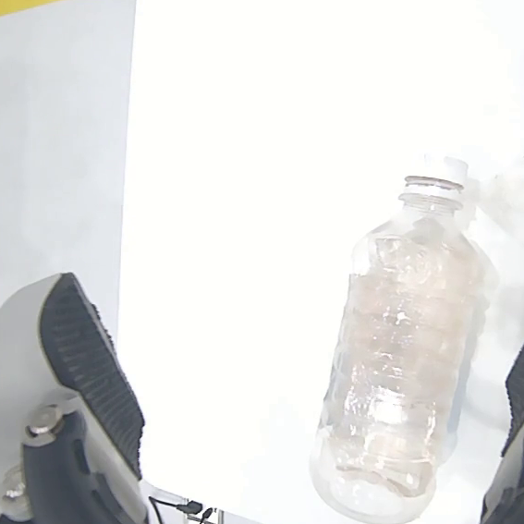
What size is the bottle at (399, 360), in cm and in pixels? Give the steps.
True size ≈ 18.1 cm
Edge pixels: (367, 521), (441, 159)
Size in pixels = √((441 − 367)² + (521 − 159)²) = 369 px
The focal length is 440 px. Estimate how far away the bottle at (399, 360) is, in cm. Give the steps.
Distance = focal length × true size ÷ size in pixels = 440 × 18.1 ÷ 369 = 21.6 cm
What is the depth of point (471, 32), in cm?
24.1
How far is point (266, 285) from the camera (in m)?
0.294
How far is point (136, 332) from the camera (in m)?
0.335
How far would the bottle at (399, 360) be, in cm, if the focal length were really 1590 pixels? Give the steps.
Distance = focal length × true size ÷ size in pixels = 1590 × 18.1 ÷ 369 = 78.0 cm
